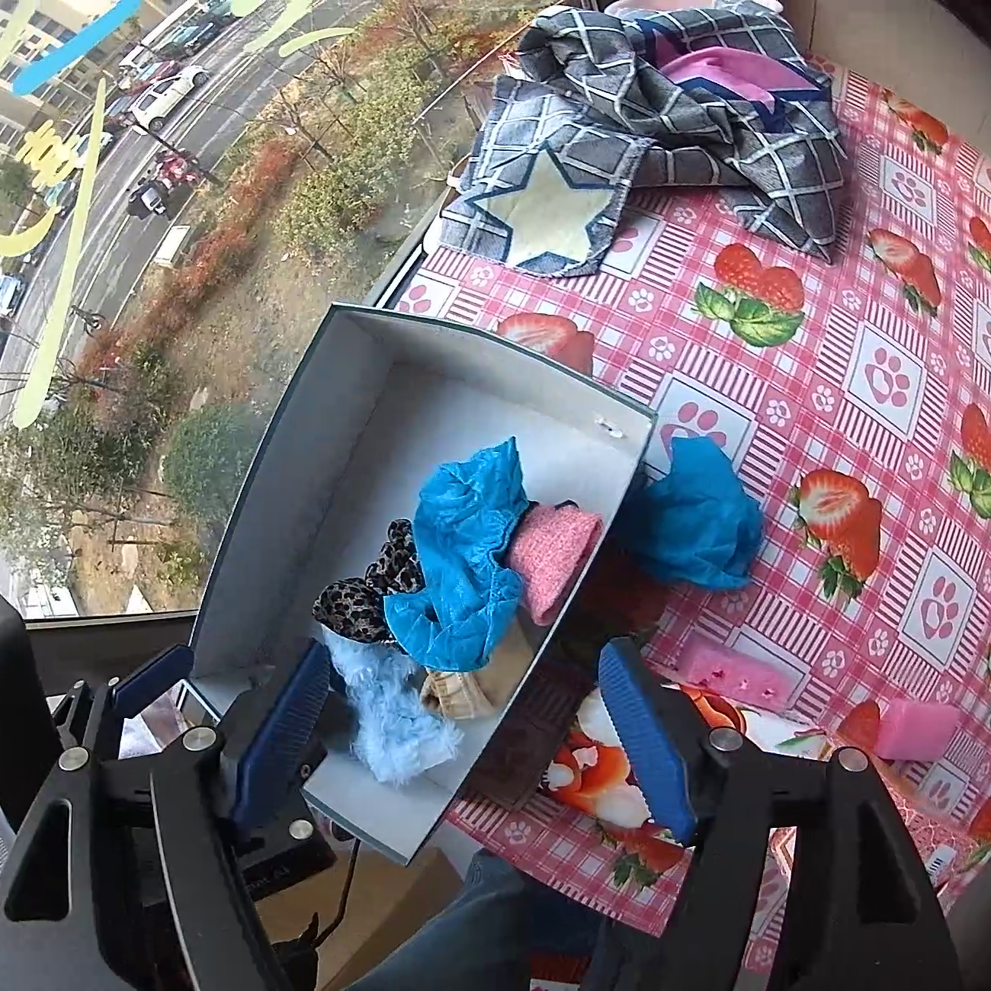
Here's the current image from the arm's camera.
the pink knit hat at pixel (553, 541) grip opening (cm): 4.1
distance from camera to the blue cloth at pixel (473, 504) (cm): 26.3
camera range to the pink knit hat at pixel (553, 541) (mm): 252
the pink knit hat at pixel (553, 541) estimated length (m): 0.058
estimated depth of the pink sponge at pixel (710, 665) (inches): 9.0
